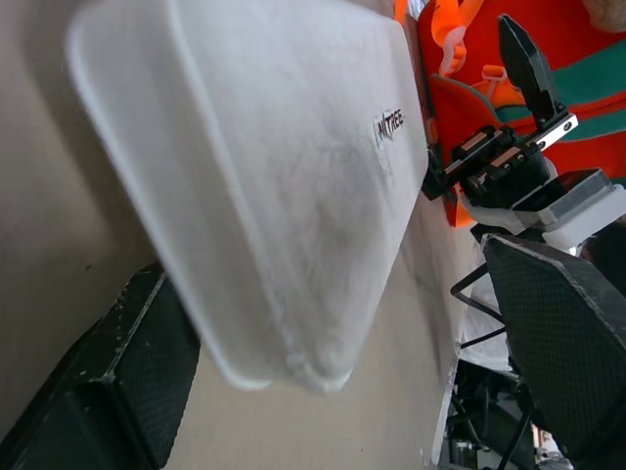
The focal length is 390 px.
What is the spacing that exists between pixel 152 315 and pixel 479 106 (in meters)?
0.348

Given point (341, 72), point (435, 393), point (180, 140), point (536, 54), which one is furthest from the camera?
point (435, 393)

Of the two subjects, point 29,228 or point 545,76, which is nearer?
point 29,228

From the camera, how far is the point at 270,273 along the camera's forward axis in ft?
0.220

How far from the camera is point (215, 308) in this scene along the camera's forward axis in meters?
0.074

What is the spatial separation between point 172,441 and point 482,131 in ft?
0.902

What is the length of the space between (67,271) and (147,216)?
2.3 cm

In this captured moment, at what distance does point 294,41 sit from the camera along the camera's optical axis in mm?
90

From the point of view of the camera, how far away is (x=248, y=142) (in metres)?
0.067

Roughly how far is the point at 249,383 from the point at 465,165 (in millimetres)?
231

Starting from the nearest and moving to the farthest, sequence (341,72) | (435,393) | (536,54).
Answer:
1. (341,72)
2. (536,54)
3. (435,393)

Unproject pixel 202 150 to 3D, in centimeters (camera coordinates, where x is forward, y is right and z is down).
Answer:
(6.3, -1.8, -1.4)

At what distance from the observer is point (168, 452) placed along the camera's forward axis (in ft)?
0.231

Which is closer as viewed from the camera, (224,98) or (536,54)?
(224,98)

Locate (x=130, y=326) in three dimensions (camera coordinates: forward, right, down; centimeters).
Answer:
(6.2, -3.0, 1.5)

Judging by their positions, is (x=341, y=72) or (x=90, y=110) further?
(x=341, y=72)

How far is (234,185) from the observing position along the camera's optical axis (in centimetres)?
6.4

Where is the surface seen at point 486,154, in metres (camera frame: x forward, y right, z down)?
(0.258, 0.117, -0.056)

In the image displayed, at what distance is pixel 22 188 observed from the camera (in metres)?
0.071

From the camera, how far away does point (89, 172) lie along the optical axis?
0.271 feet

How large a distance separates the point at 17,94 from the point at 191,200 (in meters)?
0.041

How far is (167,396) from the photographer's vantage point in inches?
2.73
